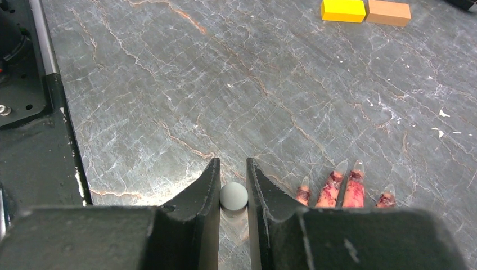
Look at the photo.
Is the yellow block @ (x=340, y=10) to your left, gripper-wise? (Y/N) N
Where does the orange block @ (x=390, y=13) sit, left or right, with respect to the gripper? My answer: right.
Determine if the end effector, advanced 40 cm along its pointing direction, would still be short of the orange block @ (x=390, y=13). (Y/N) N
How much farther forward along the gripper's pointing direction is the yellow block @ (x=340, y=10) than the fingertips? Estimated 22.2 cm.
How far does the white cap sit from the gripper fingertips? Looks like 3.0 cm.
